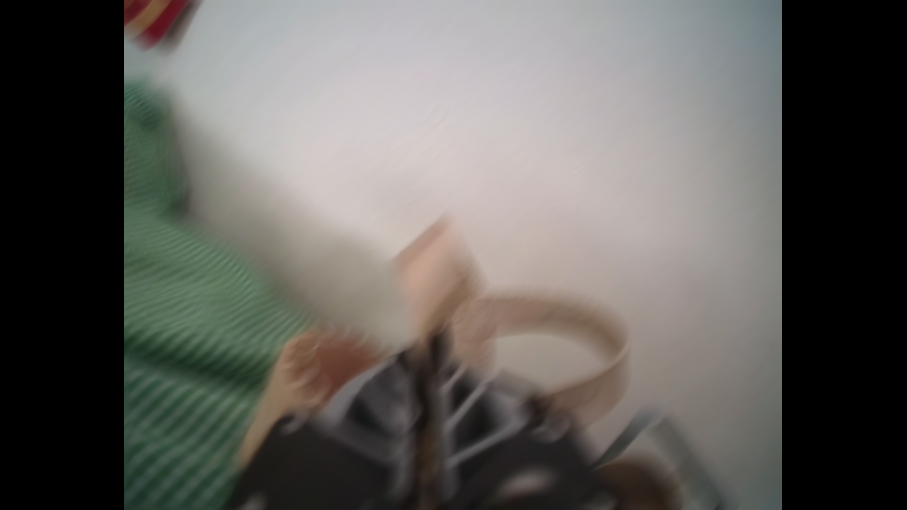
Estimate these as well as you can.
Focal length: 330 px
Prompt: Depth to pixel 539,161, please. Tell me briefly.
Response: The depth of pixel 539,161 is 310 mm.

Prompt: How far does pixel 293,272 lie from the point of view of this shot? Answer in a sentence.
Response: As far as I can tell, pixel 293,272 is 336 mm from the camera.

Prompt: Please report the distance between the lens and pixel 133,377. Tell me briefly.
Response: The picture puts pixel 133,377 at a depth of 115 mm.

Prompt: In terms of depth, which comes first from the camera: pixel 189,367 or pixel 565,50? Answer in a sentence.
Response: When pixel 189,367 and pixel 565,50 are compared by distance to the camera, the closer is pixel 189,367.

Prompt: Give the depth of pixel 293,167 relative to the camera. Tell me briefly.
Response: Along the camera's viewing axis, pixel 293,167 is 324 mm out.

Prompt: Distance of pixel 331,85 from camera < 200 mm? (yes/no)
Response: no

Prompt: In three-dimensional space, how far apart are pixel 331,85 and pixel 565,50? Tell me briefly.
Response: Pixel 331,85 and pixel 565,50 are 229 mm apart.

